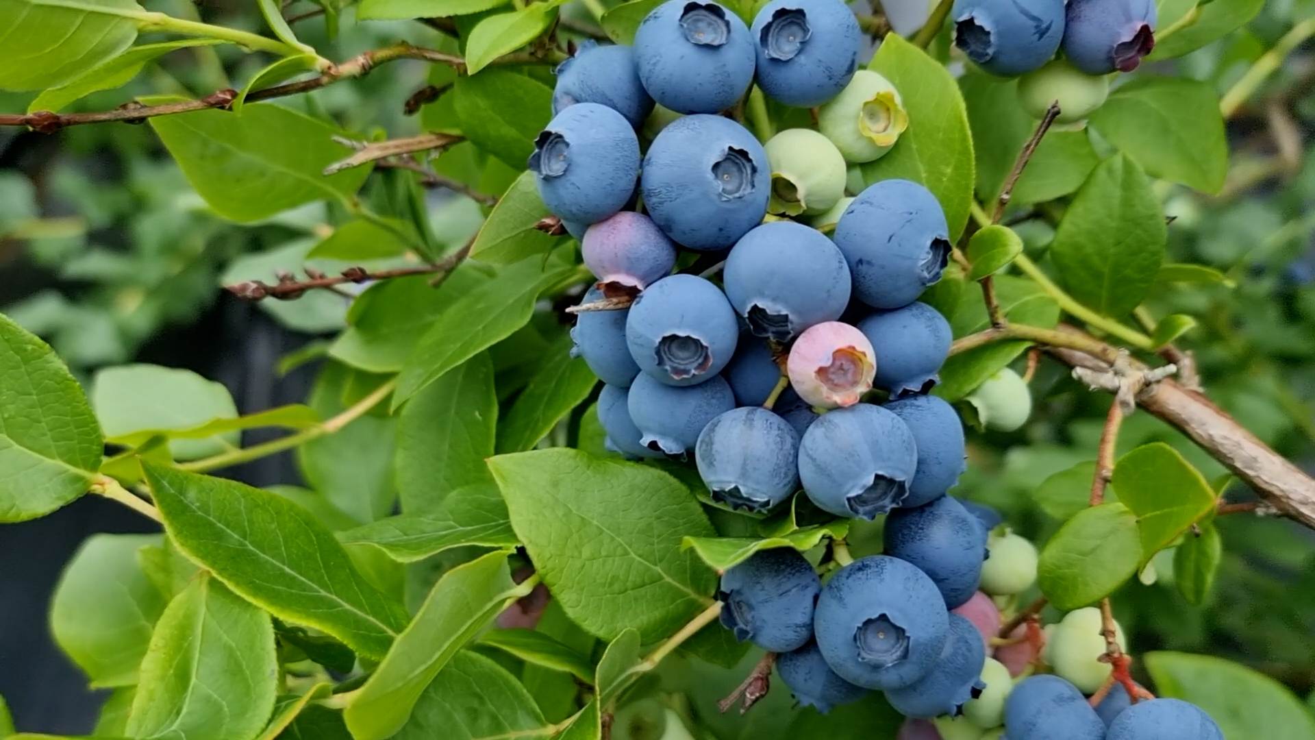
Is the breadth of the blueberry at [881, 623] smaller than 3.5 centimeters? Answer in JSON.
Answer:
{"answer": true}
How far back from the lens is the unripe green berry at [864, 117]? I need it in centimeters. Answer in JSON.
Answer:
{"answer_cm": 17.8}
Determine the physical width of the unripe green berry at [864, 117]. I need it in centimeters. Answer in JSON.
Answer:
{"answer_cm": 1.2}
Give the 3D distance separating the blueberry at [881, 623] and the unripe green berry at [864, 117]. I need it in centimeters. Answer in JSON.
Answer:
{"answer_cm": 6.8}
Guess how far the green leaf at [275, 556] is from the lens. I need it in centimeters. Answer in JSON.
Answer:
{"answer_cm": 17.0}
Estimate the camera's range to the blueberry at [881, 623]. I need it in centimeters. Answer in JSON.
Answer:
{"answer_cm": 15.9}
